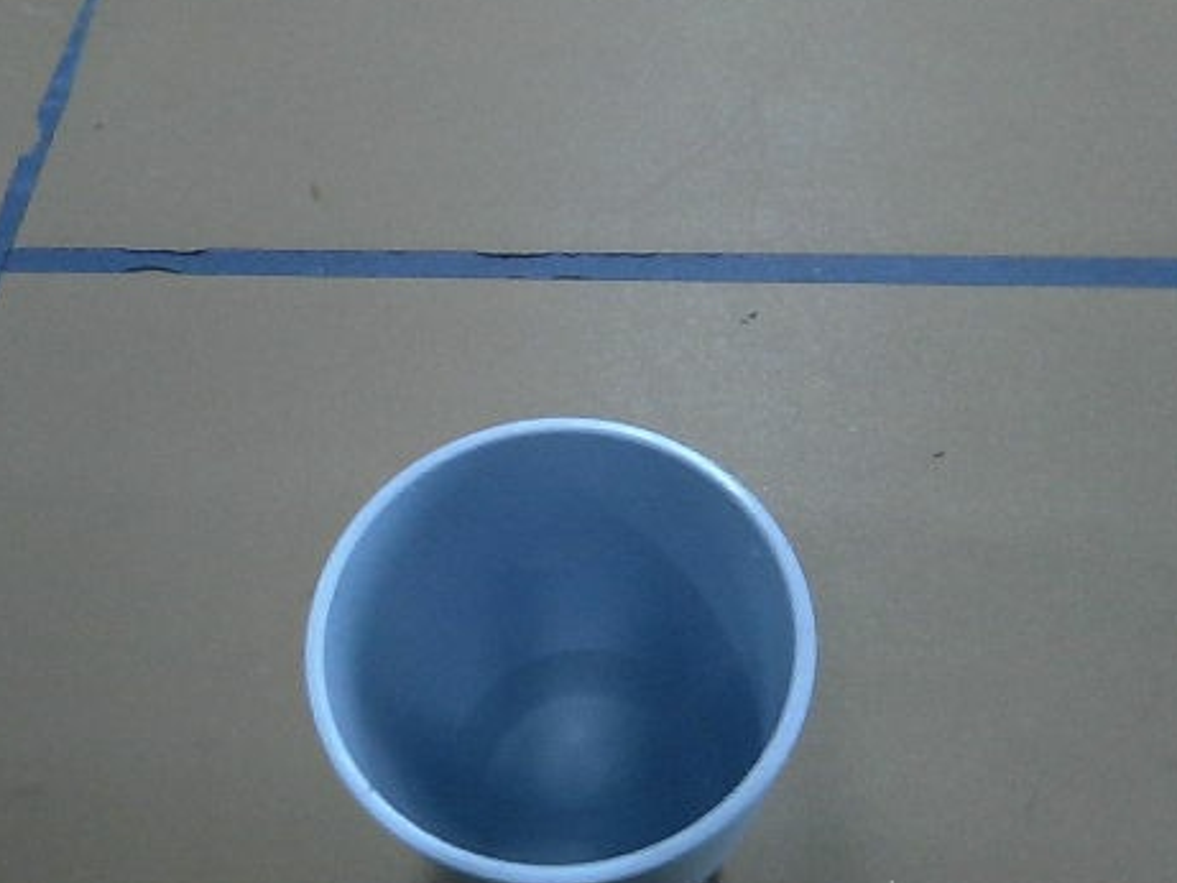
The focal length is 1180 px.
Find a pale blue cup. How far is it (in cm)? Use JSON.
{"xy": [565, 636], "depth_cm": 26.2}
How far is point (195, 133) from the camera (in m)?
0.396
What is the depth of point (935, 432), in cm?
30.7
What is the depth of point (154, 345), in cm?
35.7
